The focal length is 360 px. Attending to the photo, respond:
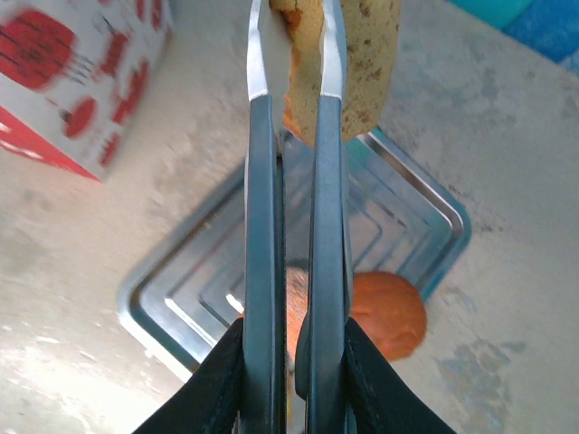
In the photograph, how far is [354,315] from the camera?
1.127 feet

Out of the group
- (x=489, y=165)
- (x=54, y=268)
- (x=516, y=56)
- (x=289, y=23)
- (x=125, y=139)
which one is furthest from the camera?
(x=516, y=56)

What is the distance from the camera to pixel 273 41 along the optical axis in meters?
0.116

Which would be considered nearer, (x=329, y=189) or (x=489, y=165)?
(x=329, y=189)

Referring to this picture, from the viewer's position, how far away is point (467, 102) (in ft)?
1.535

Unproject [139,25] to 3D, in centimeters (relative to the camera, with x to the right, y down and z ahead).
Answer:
(-13.5, -17.1, 31.7)

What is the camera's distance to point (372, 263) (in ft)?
1.344

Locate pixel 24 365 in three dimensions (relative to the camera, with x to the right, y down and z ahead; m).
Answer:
(-0.258, 0.147, 0.342)

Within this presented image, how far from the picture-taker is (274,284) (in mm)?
76

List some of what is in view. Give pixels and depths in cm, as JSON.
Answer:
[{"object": "golden-brown speckled pastry", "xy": [373, 54], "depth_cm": 14.3}, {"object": "orange bun", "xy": [391, 312], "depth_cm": 34.7}]

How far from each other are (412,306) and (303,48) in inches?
11.76

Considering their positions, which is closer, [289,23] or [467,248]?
[289,23]

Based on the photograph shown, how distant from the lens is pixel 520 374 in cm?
41.3

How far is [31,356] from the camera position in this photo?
344 mm

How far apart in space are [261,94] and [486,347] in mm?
438

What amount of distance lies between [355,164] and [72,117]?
0.959 ft

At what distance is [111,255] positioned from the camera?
1.217 feet

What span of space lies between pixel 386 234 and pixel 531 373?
0.238 metres
